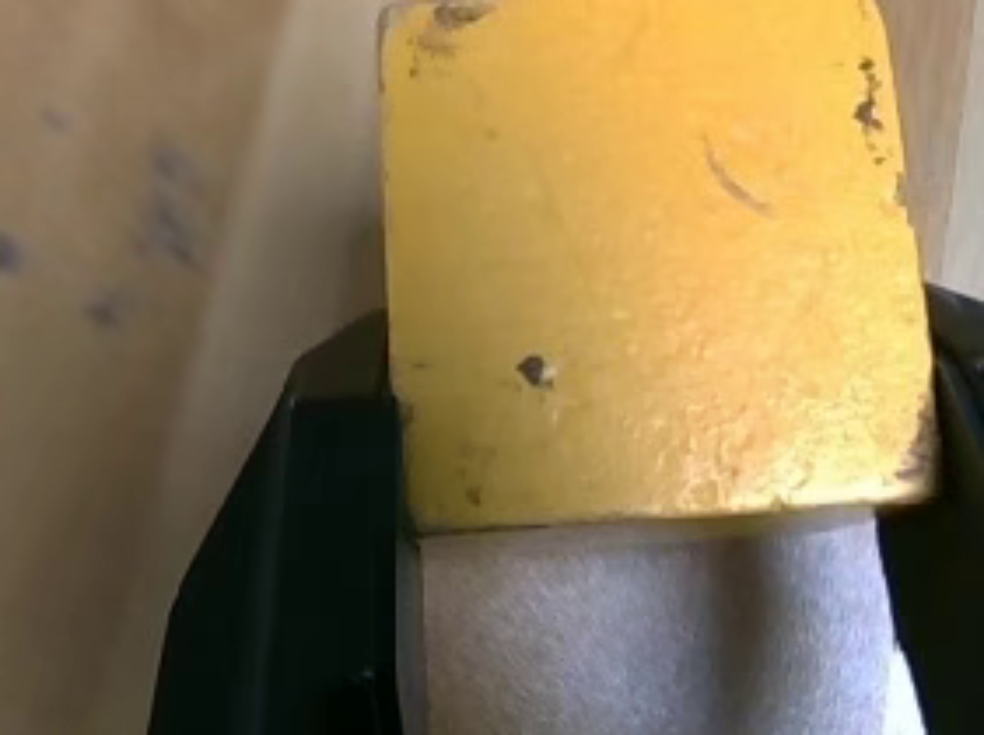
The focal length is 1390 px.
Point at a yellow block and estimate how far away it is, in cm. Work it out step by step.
Location: (656, 306)
Edge pixels: (389, 269), (910, 236)
Size in the image = sqrt((910 - 389)^2 + (269 - 236)^2) = 522 px
Actual size ≈ 4.0 cm
Distance from the camera = focal length * actual size / size in the image = 1390 * 4.0 / 522 = 10.7 cm
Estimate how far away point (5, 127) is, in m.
0.162
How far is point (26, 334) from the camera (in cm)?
15.6
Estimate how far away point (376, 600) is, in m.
0.090
